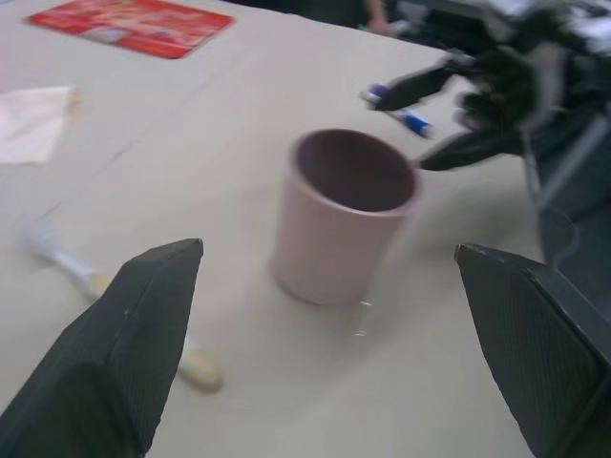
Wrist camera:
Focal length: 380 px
Of the toothbrush and the mug, the one in front from the camera's view is the mug.
